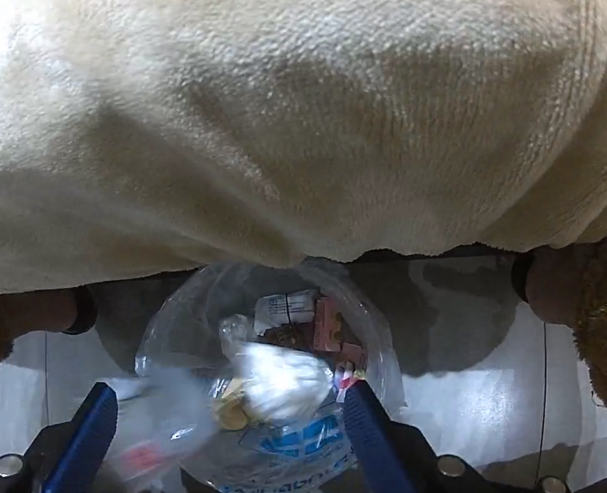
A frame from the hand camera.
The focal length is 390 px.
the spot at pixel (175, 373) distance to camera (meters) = 0.403
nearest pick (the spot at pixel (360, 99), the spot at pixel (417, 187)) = spot at pixel (360, 99)
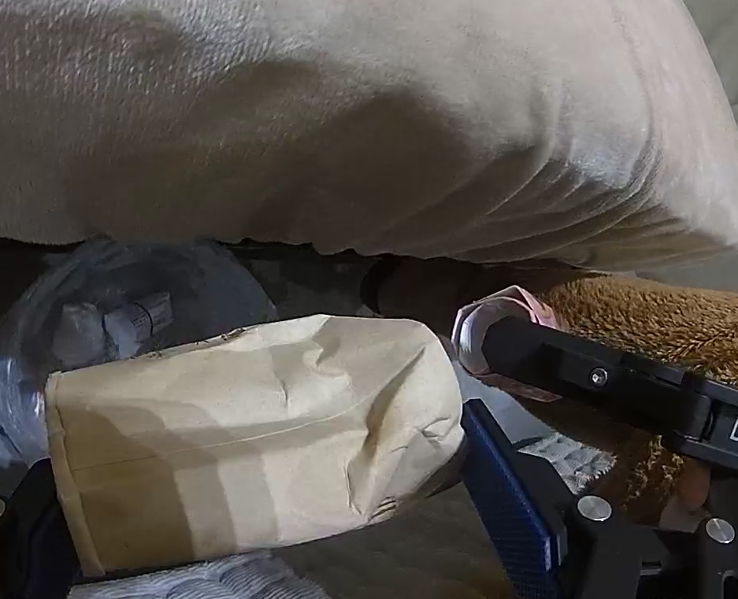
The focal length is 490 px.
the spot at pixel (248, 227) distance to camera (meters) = 0.193
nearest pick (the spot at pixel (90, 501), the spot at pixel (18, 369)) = spot at pixel (90, 501)
